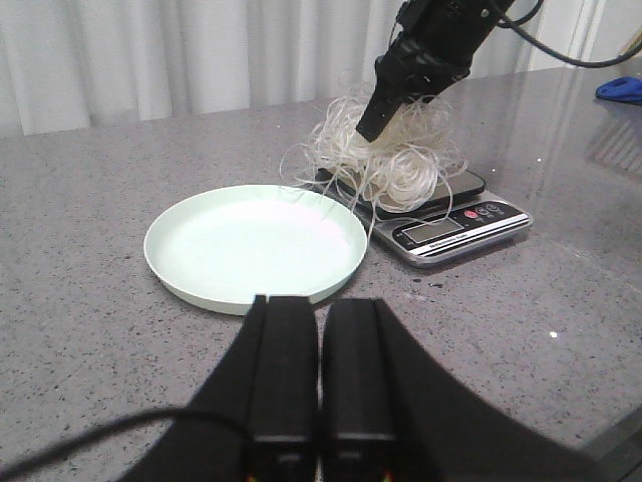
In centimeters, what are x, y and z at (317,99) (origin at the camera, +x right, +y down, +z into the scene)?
(-0.8, -20.6, 85.3)

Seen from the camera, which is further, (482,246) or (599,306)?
(482,246)

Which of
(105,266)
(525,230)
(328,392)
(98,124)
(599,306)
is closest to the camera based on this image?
(328,392)

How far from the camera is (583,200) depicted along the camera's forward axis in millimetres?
544

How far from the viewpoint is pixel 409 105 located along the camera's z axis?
0.431m

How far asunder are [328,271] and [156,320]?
13.6 cm

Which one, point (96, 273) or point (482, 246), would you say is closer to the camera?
point (96, 273)

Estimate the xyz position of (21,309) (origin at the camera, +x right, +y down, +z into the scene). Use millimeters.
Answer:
(-216, 65, 357)

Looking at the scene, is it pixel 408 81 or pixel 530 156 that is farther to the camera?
pixel 530 156

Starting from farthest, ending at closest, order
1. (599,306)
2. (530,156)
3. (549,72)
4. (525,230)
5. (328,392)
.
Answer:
(549,72)
(530,156)
(525,230)
(599,306)
(328,392)

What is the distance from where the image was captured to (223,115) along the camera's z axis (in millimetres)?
758

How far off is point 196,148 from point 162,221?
0.224 m

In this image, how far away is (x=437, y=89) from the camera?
40.5cm

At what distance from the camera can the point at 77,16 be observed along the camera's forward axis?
63.6 centimetres

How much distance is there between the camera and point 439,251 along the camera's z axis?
15.89 inches

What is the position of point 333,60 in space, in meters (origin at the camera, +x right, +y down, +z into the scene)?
(0.020, -0.274, 0.855)

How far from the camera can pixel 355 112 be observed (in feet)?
1.522

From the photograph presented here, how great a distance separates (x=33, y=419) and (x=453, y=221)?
0.345 metres

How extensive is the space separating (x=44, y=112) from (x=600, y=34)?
1165mm

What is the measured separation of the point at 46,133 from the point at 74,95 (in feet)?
0.203

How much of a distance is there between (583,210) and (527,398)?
292 mm

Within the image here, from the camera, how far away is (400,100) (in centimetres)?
40.9

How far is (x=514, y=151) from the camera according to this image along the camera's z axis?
2.192 feet
